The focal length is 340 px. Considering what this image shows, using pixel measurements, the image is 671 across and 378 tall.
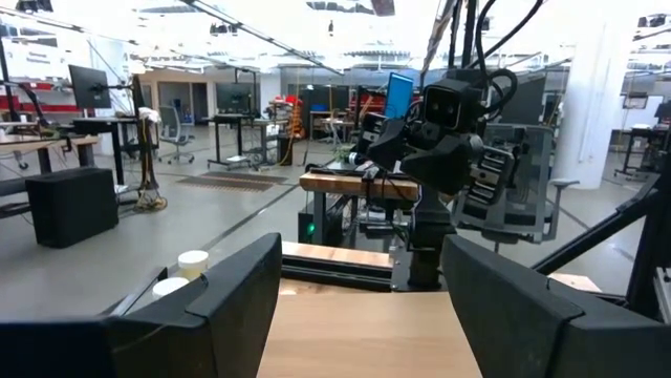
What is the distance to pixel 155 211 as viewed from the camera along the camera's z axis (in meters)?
3.71

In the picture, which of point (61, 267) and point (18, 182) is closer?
point (61, 267)

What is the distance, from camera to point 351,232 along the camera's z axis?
2565mm

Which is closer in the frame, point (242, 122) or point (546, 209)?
point (546, 209)

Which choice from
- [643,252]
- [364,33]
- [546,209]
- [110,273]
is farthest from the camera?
[364,33]

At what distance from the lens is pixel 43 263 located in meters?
2.50

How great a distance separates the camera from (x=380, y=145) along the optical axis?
16.45 inches

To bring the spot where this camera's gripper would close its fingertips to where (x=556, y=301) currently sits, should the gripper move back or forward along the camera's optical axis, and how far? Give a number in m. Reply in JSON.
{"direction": "back", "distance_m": 0.046}

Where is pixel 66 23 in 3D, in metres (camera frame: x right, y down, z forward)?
(-3.727, -2.306, 4.616)

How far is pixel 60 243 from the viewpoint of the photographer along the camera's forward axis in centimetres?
272.2

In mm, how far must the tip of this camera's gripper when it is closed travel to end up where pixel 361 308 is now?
261

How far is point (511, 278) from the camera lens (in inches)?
2.89

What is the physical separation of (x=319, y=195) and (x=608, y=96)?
4129 mm

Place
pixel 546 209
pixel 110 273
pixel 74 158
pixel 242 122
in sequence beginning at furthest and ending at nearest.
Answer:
pixel 242 122
pixel 74 158
pixel 110 273
pixel 546 209

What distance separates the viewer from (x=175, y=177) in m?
5.17

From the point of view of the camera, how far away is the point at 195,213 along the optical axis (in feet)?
12.05

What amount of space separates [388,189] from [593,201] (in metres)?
3.73

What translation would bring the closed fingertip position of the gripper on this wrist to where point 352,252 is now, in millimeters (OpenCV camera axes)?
(27, 129, 715)

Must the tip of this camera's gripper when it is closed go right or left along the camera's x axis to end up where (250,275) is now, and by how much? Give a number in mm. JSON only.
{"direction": "left", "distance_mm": 30}

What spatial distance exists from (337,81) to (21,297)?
468.4 cm

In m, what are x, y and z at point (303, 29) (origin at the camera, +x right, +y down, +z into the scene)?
(-0.532, -2.518, 5.272)

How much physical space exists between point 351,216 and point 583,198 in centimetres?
328.2

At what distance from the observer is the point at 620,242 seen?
3104 mm

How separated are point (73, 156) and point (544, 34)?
593.2 cm

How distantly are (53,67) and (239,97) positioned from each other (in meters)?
2.44

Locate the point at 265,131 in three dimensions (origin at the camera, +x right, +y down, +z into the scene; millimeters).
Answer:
(-1223, -1016, 5781)

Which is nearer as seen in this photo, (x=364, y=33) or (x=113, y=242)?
(x=113, y=242)
